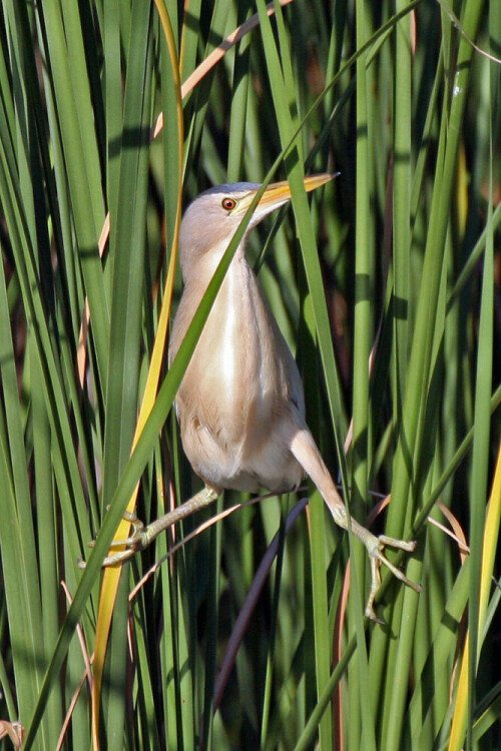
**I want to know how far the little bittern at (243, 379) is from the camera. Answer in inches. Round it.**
27 inches

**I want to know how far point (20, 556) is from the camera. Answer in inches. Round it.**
23 inches

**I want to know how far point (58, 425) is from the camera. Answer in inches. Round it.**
23 inches

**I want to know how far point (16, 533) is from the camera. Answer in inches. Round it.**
23 inches

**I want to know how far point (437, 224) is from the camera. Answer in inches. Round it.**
21 inches

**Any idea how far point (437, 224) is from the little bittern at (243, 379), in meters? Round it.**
0.19 meters

